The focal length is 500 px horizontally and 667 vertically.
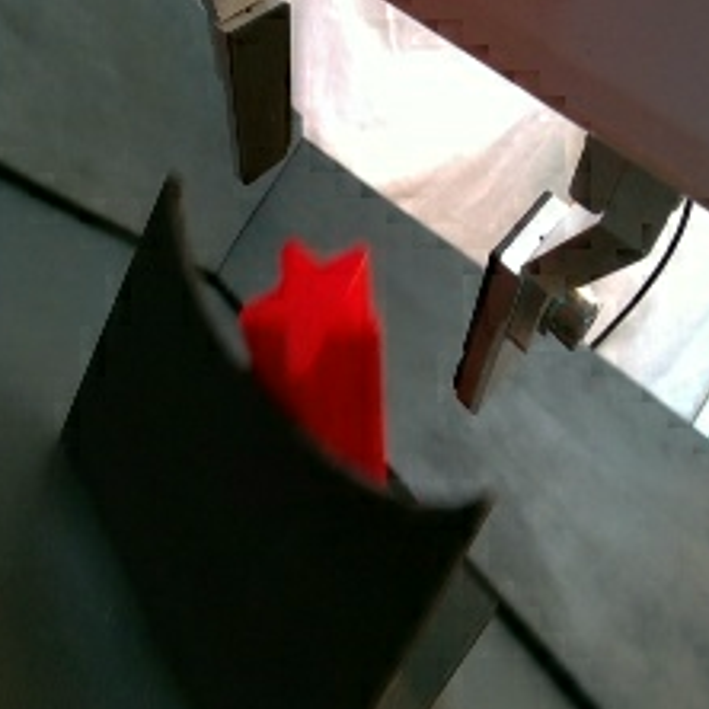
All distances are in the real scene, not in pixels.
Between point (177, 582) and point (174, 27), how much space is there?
42.2 cm

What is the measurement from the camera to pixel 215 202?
1.513 feet

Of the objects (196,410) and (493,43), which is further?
(196,410)

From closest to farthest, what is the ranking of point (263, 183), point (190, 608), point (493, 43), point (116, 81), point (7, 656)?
1. point (493, 43)
2. point (7, 656)
3. point (190, 608)
4. point (116, 81)
5. point (263, 183)

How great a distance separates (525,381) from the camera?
39.9cm

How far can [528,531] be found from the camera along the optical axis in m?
0.327

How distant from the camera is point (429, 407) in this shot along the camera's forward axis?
14.91 inches

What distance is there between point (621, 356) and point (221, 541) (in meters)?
0.483

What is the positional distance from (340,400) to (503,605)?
0.226 metres

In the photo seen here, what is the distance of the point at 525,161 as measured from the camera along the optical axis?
561mm

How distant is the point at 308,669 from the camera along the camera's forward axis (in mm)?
108

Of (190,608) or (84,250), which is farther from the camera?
(84,250)

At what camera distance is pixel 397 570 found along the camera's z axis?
3.98 inches

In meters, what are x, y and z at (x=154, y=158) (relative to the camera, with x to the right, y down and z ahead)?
(-0.165, -0.122, 0.402)

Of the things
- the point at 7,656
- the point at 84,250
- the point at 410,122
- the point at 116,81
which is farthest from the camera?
the point at 410,122

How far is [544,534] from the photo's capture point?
1.071ft

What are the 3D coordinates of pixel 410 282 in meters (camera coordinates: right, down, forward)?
(0.050, -0.049, 0.458)

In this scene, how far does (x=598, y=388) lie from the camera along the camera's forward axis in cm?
40.1

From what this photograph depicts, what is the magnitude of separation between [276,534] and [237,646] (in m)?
0.022

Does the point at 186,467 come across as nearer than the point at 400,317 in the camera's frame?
Yes

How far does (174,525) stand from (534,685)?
21.5 cm

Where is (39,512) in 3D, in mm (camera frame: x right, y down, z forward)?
(-86, 32, 131)
